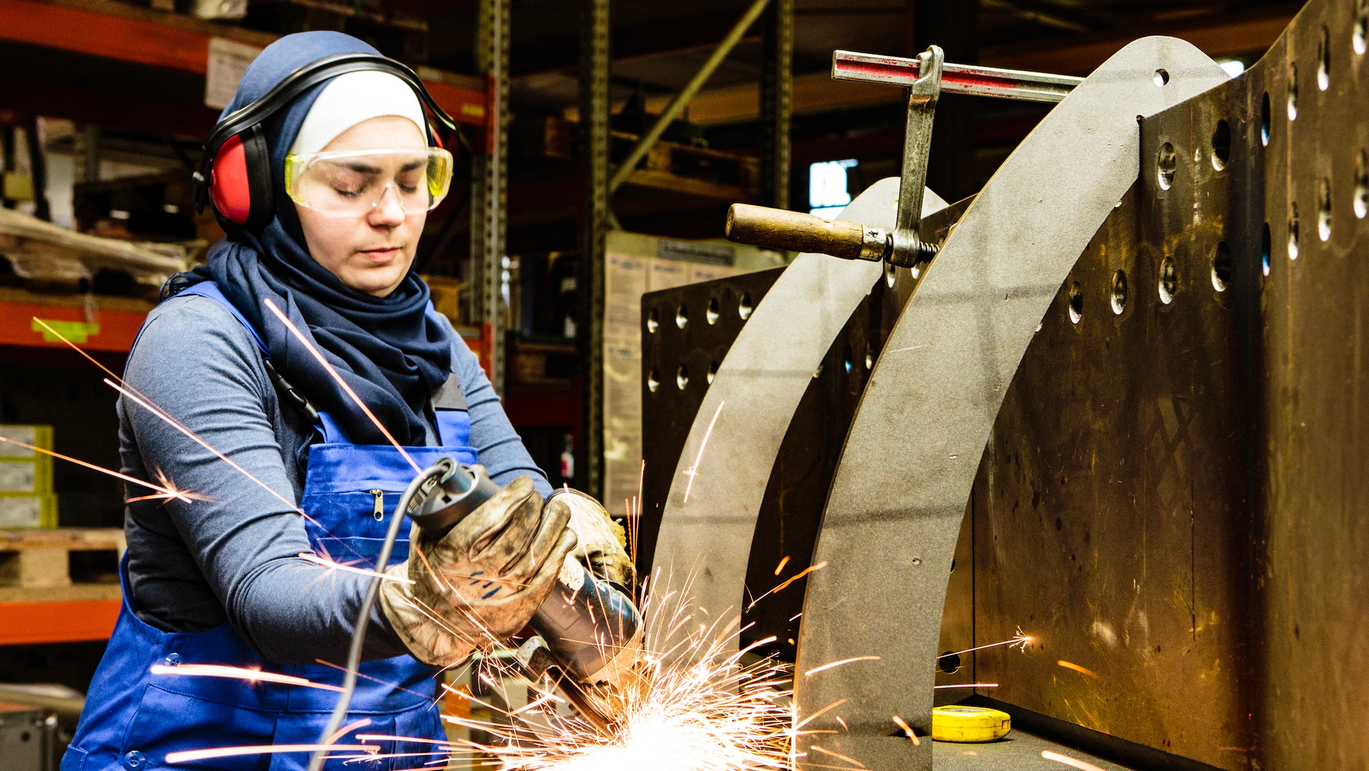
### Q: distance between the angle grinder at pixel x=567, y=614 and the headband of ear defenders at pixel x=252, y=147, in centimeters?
~52.6 cm.

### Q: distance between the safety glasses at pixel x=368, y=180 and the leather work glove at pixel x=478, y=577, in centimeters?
~50.3 cm.

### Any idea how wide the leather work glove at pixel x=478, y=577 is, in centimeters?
~11.0 cm.

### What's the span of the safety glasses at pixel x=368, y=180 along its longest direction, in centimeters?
~15.7 cm.

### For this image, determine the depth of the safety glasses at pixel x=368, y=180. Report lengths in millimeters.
~1648 mm.

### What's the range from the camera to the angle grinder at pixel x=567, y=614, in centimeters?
~162.1 cm.

